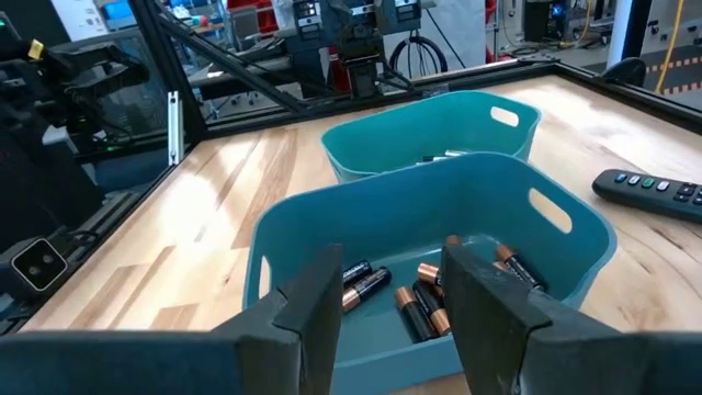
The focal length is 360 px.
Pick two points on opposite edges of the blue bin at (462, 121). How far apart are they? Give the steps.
Actual size ≈ 23.3 cm
Opposite edges: (324, 145), (539, 120)
Size in the image = √((539 - 324)² + (145 - 120)²) = 216 px
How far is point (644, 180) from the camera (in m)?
0.32
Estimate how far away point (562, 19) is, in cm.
401.5
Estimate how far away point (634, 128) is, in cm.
44.6
